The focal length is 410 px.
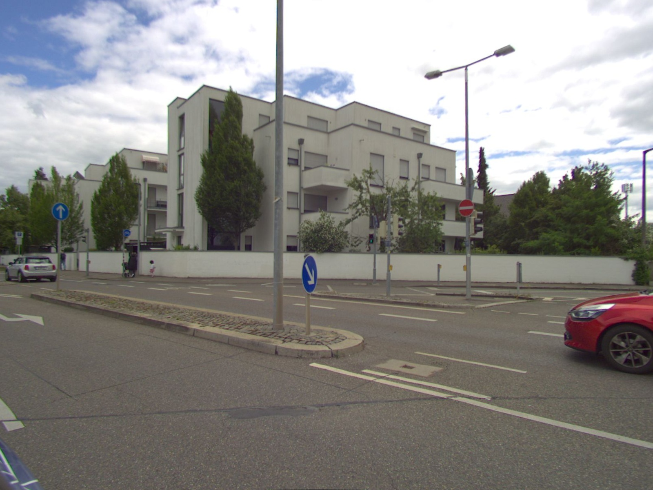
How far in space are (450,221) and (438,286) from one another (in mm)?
11757

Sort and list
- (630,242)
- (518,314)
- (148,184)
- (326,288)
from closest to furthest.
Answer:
(518,314), (326,288), (630,242), (148,184)

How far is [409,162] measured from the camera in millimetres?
30814

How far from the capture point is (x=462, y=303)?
13.0 metres

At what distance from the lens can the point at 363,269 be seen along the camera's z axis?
2406 centimetres

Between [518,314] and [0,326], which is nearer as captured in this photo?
[0,326]

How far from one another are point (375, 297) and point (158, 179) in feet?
122

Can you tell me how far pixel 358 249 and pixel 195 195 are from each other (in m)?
11.6

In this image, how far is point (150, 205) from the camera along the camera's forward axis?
4409cm

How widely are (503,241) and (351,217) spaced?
16.5m

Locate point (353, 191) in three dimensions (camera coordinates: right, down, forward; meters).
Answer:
(1.78, -3.46, 27.26)

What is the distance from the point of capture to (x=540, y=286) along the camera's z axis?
858 inches

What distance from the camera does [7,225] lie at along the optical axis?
4549 cm

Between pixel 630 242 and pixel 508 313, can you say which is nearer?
pixel 508 313

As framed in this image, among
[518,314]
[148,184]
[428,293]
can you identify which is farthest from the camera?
[148,184]

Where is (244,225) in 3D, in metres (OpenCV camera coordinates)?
(-5.72, -1.31, 28.33)

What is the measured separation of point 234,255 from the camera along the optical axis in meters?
24.3

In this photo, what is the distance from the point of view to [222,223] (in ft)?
82.2

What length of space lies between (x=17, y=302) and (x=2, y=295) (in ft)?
9.46

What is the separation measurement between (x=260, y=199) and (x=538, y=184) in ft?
77.6

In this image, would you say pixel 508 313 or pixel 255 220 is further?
pixel 255 220

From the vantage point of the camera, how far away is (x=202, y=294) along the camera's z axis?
48.9 feet

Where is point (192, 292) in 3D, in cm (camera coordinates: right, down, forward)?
(-536, 183, 1616)
